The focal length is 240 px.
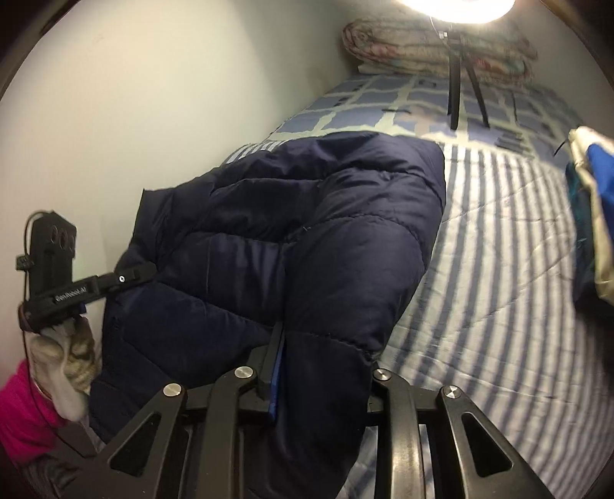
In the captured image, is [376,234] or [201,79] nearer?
[376,234]

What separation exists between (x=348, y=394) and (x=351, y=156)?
15.4 centimetres

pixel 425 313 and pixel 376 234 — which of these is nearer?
pixel 376 234

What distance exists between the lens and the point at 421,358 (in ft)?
0.551

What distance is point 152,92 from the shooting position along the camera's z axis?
240 millimetres

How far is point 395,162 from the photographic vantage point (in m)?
0.143

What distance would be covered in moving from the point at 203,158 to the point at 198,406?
1.435ft

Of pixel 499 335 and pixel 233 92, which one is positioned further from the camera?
pixel 233 92

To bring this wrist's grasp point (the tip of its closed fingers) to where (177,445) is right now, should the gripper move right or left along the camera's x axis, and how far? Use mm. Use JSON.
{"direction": "left", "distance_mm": 39}

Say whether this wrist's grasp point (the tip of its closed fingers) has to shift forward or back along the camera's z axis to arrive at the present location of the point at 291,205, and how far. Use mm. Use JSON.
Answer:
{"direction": "forward", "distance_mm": 38}

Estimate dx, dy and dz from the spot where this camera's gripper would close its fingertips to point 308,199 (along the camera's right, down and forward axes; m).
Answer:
(-0.001, -0.083, 0.036)

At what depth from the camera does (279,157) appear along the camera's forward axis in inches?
7.17

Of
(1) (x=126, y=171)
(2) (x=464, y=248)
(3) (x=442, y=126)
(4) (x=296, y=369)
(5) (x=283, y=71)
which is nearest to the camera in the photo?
(4) (x=296, y=369)

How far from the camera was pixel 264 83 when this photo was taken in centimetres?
42.3

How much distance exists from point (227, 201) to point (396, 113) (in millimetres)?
436

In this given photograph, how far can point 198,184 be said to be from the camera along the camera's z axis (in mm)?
188

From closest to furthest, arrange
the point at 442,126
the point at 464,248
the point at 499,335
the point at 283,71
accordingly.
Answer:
the point at 499,335
the point at 464,248
the point at 442,126
the point at 283,71

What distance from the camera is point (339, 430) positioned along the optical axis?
0.073 metres

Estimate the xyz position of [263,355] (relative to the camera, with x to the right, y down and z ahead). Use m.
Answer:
(-0.020, 0.039, 0.095)

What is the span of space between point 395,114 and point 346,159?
1.227 feet

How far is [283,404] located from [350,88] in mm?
803

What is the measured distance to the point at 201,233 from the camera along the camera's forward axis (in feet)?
0.570

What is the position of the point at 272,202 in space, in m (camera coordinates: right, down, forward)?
(-0.027, -0.046, 0.171)

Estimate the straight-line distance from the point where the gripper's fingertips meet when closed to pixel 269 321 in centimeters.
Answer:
3.1

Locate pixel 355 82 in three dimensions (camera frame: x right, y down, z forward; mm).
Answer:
(160, -624, 620)

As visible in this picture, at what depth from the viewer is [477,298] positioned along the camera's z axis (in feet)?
0.576

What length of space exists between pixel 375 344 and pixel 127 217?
1.294ft
